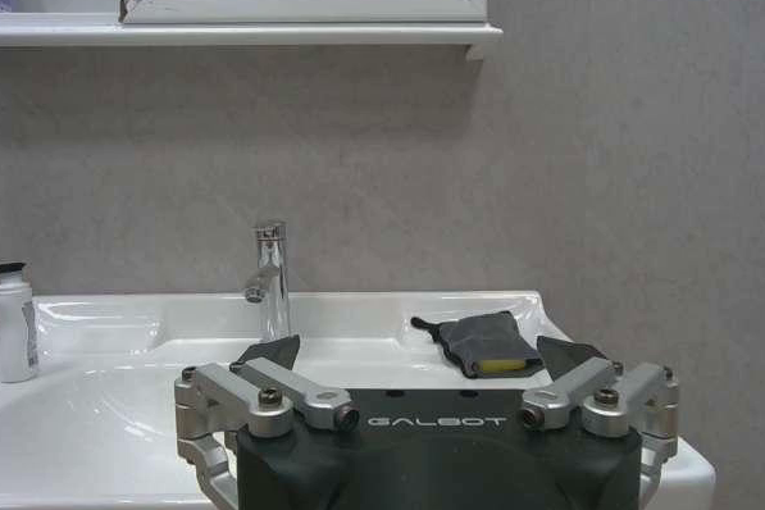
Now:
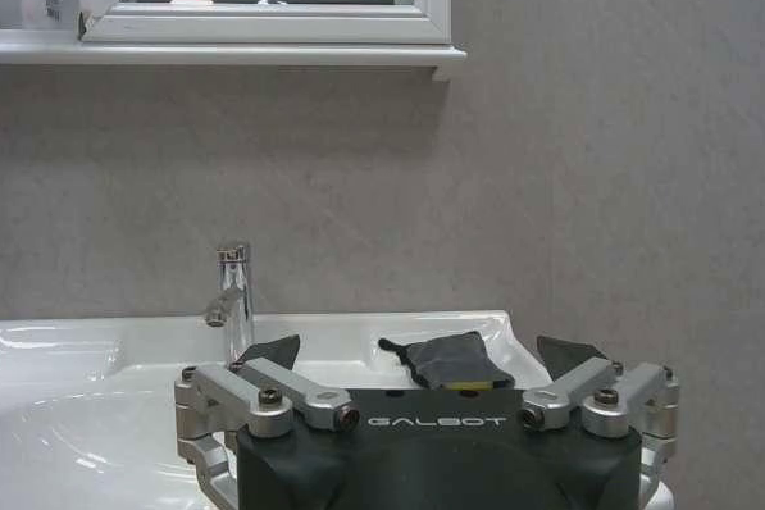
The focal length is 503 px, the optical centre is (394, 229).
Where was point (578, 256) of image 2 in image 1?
[612, 237]
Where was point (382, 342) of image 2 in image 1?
[414, 321]
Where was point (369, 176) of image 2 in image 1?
[402, 155]
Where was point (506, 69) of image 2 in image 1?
[541, 47]
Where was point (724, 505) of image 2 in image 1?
[757, 488]
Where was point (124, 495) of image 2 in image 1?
[170, 461]
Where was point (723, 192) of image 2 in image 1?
[764, 172]
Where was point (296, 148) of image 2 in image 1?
[330, 127]
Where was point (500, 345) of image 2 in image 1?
[532, 324]
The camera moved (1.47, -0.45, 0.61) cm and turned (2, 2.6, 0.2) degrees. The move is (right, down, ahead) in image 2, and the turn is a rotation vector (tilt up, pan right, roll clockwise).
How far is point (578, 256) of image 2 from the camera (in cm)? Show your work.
Same point in image 1: (612, 237)
Lens distortion: small
Without the rotation = (612, 237) rotated by (-2, -2.6, -0.2) degrees = (586, 254)
Disparity in x = 586 - 578 = 8 px, too small to triangulate
Depth ≈ 81.8 cm
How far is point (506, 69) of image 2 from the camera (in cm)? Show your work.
Same point in image 1: (541, 47)
Lens distortion: small
Without the rotation = (541, 47) rotated by (-2, -2.6, -0.2) degrees = (514, 68)
Disparity in x = 514 - 506 = 8 px, too small to triangulate
Depth ≈ 78.9 cm
